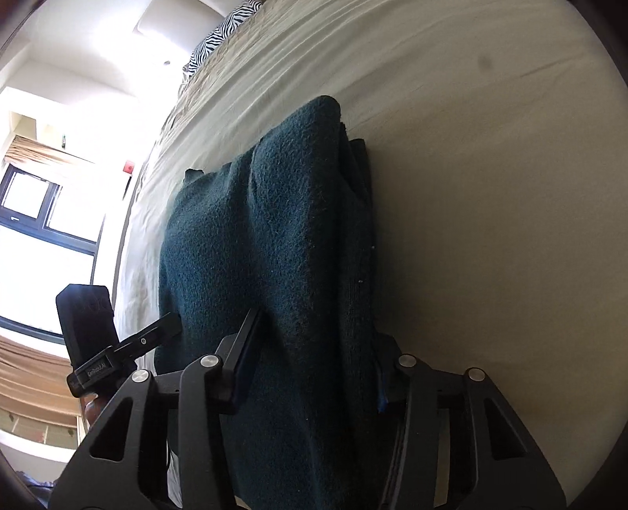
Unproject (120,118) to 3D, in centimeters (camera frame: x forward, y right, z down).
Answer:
(152.1, -179.3, -130.5)

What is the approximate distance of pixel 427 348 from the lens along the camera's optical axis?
4.79 inches

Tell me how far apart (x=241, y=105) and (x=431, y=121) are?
1.152ft

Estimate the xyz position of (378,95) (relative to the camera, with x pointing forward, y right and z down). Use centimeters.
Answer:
(18.0, 6.5, -14.6)

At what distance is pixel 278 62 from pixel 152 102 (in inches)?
90.04

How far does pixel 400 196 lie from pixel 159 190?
684mm

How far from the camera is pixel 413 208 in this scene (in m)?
0.146

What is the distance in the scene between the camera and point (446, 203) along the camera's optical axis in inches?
5.21

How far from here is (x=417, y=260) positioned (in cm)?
13.9

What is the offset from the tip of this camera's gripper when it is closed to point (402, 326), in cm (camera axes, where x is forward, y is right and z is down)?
(0.6, 5.6, 0.7)

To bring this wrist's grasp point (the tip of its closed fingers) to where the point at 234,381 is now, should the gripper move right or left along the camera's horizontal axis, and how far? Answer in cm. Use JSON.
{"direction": "left", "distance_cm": 2.6}

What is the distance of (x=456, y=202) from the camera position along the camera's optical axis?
0.128 meters

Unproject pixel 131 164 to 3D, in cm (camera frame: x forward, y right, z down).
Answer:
(201.6, -193.0, -98.4)

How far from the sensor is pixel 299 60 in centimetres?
28.4

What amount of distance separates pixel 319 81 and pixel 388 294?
0.821ft

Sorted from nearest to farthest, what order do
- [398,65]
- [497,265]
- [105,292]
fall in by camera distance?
[497,265], [398,65], [105,292]

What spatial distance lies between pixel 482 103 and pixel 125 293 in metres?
0.979

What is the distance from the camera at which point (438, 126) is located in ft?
0.466

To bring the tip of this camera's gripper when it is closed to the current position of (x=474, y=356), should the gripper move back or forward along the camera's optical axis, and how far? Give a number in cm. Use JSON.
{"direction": "back", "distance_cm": 2.7}

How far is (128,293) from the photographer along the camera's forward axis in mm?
630

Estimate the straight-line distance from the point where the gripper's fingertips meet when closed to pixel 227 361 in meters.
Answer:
0.058

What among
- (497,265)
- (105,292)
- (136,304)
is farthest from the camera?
(136,304)

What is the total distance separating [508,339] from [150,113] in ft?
8.971

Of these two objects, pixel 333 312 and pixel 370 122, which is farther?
pixel 370 122

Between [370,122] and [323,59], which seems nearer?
[370,122]

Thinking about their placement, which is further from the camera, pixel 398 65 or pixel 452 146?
pixel 398 65

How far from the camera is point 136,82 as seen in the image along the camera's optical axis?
135.7cm
